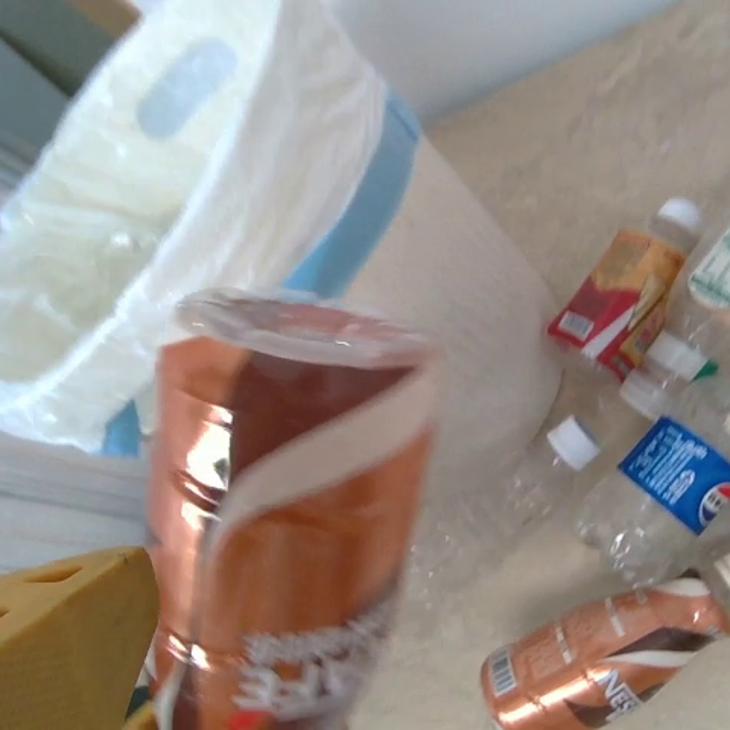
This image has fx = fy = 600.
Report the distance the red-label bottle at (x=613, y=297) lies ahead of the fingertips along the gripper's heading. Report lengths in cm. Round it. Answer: Around 29 centimetres
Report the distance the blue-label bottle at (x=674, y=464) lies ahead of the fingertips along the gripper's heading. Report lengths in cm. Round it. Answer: Around 20 centimetres
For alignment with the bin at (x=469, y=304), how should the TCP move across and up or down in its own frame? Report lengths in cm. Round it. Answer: 1 centimetre to the right; 5 centimetres down
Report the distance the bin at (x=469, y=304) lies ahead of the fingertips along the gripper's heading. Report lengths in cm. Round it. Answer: Around 25 centimetres
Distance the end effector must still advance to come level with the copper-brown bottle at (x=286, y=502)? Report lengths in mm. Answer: Around 13 millimetres
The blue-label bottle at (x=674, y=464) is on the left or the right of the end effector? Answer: Right
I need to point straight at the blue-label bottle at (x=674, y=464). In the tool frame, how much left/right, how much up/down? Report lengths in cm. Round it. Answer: 12 centimetres to the right; 12 centimetres down
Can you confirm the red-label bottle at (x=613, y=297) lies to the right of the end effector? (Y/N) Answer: Y
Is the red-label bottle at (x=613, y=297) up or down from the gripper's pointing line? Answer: Down
